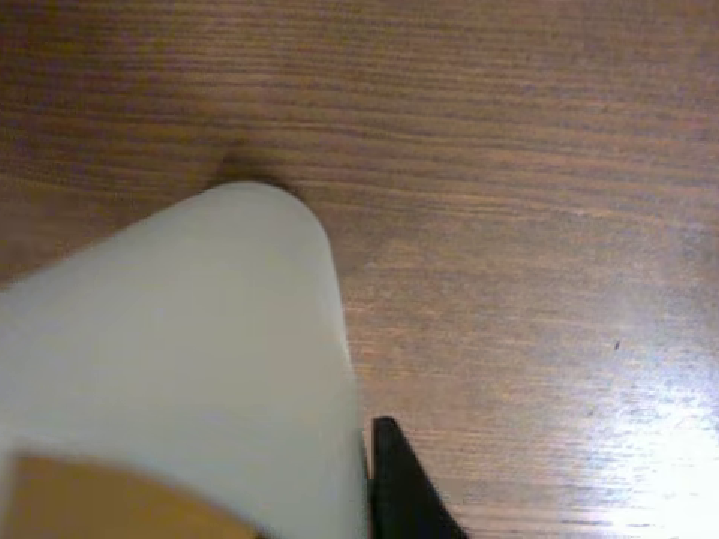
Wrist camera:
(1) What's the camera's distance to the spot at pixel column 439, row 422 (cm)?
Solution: 22.9 cm.
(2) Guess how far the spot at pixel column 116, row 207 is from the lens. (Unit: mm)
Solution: 217 mm.
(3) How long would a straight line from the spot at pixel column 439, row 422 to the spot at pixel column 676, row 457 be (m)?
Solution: 0.112 m.
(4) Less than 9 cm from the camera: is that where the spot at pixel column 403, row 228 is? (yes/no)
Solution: No.
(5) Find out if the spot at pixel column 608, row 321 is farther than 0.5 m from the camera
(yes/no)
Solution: No.
